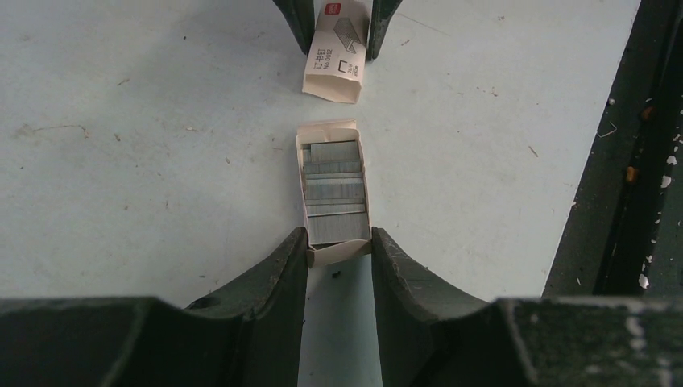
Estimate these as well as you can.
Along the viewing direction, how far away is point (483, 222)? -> 0.161m
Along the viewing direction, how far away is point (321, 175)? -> 0.156m
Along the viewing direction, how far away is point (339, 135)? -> 0.166m
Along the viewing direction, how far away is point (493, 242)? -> 0.157m
